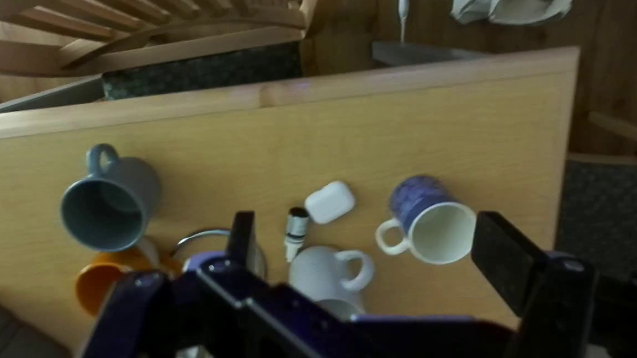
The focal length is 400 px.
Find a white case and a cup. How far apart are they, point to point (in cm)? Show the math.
White case: pixel (330, 202), depth ≈ 51.7 cm
Cup: pixel (95, 282), depth ≈ 50.3 cm
Difference across the image ≈ 30.9 cm
Depth difference = 51.7 - 50.3 = 1.4 cm
Distance = √(difference across the image² + depth difference²) = √(30.9² + 1.4²) = 30.9 cm
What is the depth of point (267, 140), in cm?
49.9
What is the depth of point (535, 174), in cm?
53.2
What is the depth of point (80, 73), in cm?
72.2
